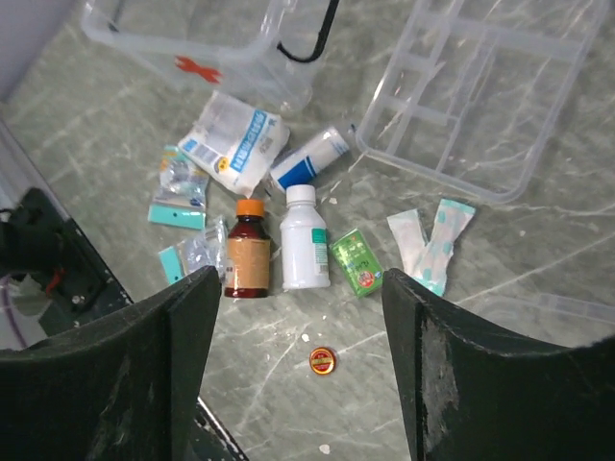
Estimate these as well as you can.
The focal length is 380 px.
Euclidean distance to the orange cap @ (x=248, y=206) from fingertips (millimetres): 246
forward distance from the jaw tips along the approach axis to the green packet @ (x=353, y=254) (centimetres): 12.5
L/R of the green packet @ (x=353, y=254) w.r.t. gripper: right
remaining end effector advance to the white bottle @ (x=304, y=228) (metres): 0.142
